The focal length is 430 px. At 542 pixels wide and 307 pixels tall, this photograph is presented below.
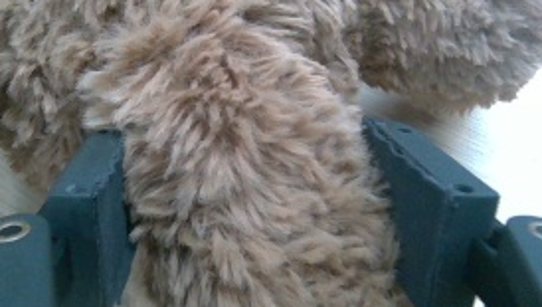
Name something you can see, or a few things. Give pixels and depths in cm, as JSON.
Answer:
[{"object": "furry leg", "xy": [240, 145], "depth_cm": 7.2}]

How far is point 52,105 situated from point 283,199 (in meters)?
0.049

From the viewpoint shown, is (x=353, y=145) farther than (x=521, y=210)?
No

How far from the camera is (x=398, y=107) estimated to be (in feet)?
0.693

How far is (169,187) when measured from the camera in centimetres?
7.1

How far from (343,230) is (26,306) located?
50mm

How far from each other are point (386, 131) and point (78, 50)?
6.3 cm

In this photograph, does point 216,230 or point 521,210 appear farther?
point 521,210

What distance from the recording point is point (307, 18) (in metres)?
0.085

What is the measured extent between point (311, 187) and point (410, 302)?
26 mm

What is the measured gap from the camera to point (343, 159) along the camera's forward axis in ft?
0.262

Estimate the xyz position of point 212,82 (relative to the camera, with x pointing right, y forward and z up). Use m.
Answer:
(-0.010, 0.073, 0.012)

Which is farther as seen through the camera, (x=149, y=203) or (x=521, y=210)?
(x=521, y=210)

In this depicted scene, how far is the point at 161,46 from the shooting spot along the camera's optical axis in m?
0.075

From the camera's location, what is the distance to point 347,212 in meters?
0.078

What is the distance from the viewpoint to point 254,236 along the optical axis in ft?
0.230

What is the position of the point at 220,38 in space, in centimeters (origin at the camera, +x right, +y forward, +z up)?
(-0.9, 7.6, 2.1)

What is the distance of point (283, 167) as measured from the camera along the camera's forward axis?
2.93 inches
